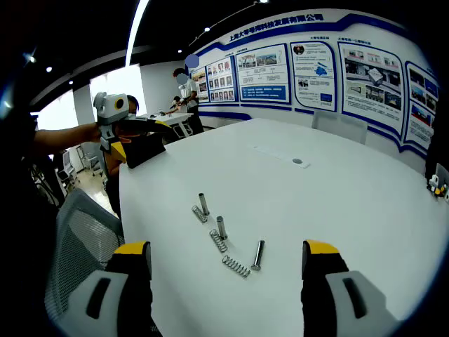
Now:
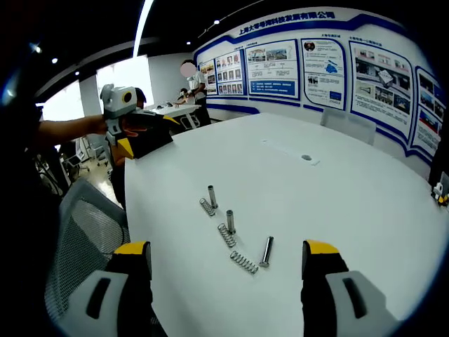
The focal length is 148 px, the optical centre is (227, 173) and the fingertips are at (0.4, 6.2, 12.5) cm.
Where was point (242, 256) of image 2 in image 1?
[234, 260]
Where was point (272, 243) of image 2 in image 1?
[264, 247]
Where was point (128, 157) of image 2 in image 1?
[122, 162]
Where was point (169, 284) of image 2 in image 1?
[169, 287]
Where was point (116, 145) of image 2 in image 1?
[109, 150]
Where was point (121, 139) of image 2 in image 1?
[114, 142]
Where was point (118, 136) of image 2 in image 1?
[112, 140]
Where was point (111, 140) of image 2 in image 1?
[105, 145]
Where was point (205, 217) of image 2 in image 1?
[197, 223]
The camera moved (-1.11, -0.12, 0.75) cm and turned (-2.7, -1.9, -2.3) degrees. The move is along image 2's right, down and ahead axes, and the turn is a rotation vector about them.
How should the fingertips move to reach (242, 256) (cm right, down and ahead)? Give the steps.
Same point in image 1: (234, 260)
Lens distortion: too large to triangulate
Depth by eye ~ 22.5 cm
Right of the camera ~ 2.6 cm
Down from the camera ~ 14.2 cm
From the fingertips = (right, down, depth) - fingertips = (2.6, 14.2, 22.5) - (0.4, 6.2, 12.5) = (2.2, 8.0, 10.0) cm
Between the fingers? no
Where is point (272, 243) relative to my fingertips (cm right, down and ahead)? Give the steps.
Same point in image 1: (264, 247)
Lens distortion: too large to triangulate
Depth by eye ~ 24.0 cm
Right of the camera ~ 8.3 cm
Down from the camera ~ 12.7 cm
From the fingertips = (right, down, depth) - fingertips = (8.3, 12.7, 24.0) - (0.4, 6.2, 12.5) = (7.9, 6.5, 11.5) cm
Between the fingers? no
